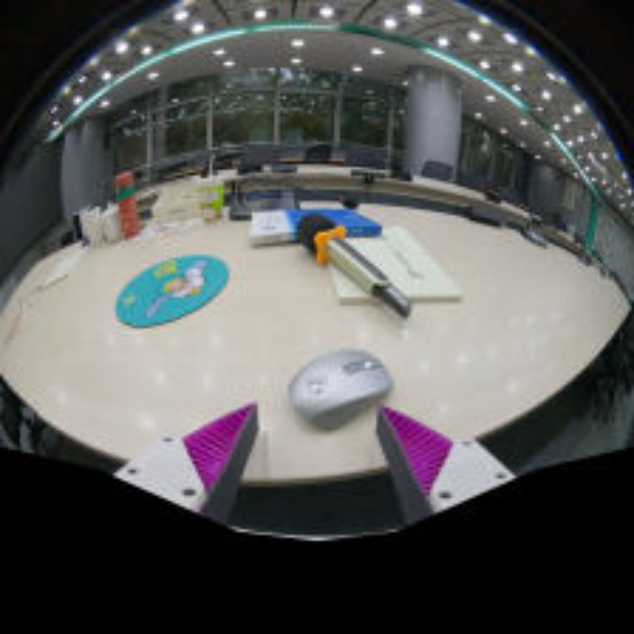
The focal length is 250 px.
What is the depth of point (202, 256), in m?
0.45
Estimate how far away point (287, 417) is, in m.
0.21
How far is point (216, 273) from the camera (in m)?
0.40
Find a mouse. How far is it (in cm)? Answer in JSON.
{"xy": [338, 386], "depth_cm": 20.0}
